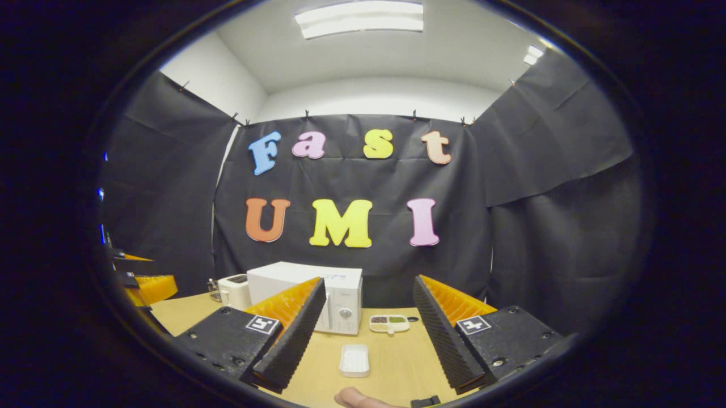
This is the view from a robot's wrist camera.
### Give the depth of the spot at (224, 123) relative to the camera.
About 40.0 in.

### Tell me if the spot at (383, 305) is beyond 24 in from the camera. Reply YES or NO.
YES.

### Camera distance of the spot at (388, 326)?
About 22.9 in.

